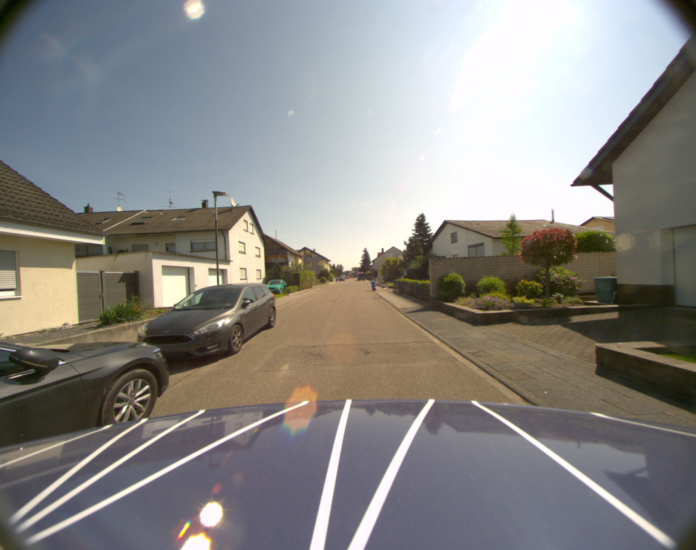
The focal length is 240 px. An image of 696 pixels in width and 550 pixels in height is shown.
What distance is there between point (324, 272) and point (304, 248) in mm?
22962

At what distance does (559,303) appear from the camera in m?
8.15

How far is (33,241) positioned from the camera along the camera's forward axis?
6711mm

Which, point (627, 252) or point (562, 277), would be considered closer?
point (627, 252)

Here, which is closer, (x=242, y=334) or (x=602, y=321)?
(x=242, y=334)

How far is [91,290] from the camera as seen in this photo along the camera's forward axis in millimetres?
8760

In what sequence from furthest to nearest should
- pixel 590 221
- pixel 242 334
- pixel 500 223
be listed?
pixel 590 221
pixel 500 223
pixel 242 334

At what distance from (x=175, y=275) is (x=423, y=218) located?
3445 centimetres

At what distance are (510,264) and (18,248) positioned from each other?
16.6m

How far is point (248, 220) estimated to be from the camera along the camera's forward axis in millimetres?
28522

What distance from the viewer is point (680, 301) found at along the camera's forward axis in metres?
6.54

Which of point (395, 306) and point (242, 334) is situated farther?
point (395, 306)

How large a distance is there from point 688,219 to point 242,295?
11.3 metres

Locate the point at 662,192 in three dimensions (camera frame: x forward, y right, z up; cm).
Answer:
(651, 833, 226)

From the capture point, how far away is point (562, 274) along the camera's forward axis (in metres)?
10.00

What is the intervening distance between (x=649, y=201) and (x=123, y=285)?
18.0 metres

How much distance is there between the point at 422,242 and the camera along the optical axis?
3834 centimetres

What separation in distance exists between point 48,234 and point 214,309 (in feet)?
17.5

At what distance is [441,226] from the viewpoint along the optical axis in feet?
97.3

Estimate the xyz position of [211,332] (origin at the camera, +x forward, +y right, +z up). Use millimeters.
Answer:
(4658, -2635, -1044)

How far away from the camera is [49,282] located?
24.2 feet

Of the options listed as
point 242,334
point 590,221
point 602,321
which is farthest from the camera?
point 590,221

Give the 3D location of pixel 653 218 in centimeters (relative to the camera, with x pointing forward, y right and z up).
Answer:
(673, 838, 164)
